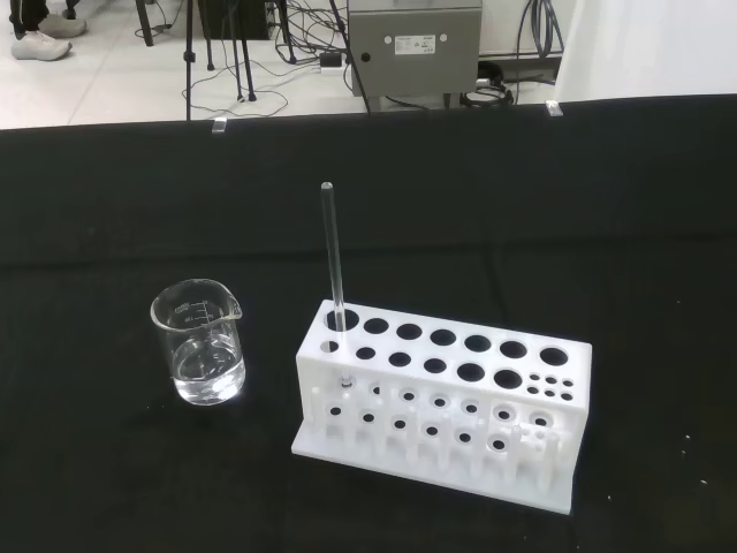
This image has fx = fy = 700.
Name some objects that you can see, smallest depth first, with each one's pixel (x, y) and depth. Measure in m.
- glass stirring rod: [327, 190], 0.463 m
- white test tube rack: [499, 414], 0.550 m
- glass beaker: [195, 319], 0.647 m
- gray metal box: [400, 47], 2.406 m
- beige shoe: [38, 46], 3.121 m
- beige shoe: [54, 25], 3.362 m

